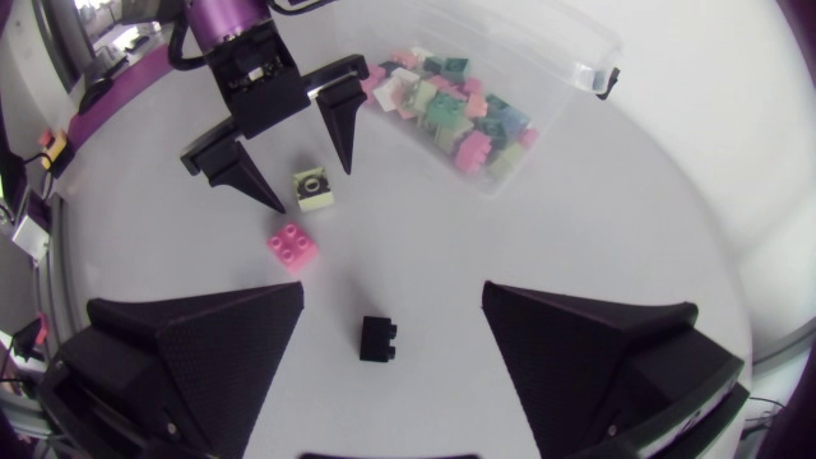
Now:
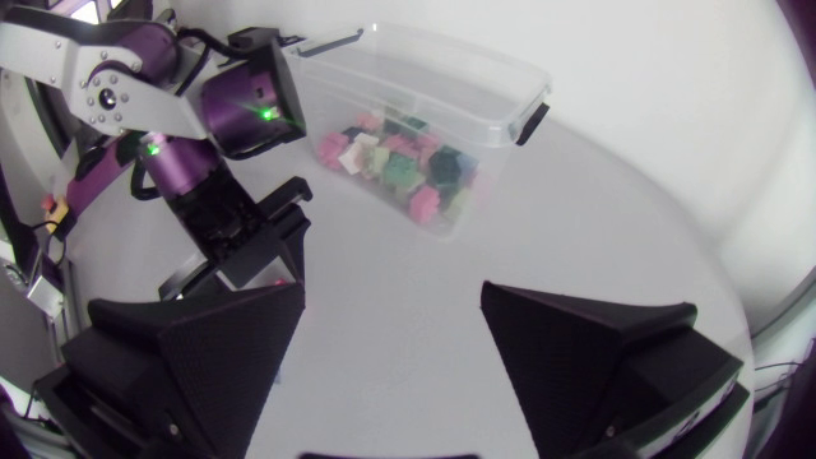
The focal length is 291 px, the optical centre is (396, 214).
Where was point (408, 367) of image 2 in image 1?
[436, 342]
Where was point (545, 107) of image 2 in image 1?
[616, 71]
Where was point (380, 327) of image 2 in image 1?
[407, 290]
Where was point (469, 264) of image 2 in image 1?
[506, 228]
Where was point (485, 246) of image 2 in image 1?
[529, 211]
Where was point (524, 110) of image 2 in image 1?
[602, 63]
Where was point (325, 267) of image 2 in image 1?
[348, 213]
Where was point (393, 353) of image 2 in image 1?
[420, 324]
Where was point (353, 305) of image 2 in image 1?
[378, 261]
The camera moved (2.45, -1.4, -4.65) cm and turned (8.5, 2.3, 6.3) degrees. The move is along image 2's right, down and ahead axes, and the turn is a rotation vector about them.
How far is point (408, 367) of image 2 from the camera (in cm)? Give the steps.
Match in image 1: (436, 342)
Lens distortion: too large to triangulate
Depth ≈ 24.4 cm
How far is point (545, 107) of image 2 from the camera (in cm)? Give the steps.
Match in image 1: (616, 71)
Lens distortion: too large to triangulate
Depth ≈ 25.4 cm
